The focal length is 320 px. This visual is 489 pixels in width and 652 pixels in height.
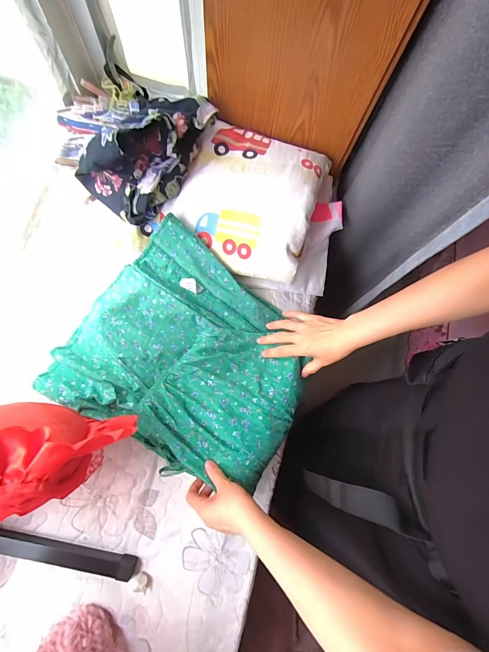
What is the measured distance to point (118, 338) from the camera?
58.1 cm

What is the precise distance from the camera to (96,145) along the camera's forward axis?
54.2 centimetres

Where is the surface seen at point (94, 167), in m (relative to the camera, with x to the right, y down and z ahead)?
(-0.265, -0.281, 0.573)

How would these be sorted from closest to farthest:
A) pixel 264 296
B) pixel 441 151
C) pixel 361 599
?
pixel 361 599 < pixel 441 151 < pixel 264 296

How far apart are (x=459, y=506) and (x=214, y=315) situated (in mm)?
465

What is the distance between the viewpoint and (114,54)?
0.65 m

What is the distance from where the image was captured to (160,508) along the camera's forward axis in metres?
0.55

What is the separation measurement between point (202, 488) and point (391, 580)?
28.3 centimetres

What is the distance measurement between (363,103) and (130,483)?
0.76 m

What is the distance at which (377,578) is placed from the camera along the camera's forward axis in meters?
0.44

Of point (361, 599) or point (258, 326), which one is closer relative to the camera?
point (361, 599)

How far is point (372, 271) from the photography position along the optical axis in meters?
0.83

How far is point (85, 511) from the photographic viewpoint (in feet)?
1.81

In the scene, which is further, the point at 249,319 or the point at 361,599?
the point at 249,319

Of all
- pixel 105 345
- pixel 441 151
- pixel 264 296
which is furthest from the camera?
pixel 264 296

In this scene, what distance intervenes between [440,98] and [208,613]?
0.83m

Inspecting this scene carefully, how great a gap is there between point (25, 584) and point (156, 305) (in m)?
0.49

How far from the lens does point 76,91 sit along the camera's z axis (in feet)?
2.23

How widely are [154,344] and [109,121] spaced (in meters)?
0.47

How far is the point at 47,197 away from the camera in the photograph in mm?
656

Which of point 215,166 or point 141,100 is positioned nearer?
point 215,166

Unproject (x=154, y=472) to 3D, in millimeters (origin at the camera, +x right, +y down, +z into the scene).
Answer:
(-157, 254, 561)

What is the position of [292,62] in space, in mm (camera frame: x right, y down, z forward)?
(76, -423, 519)
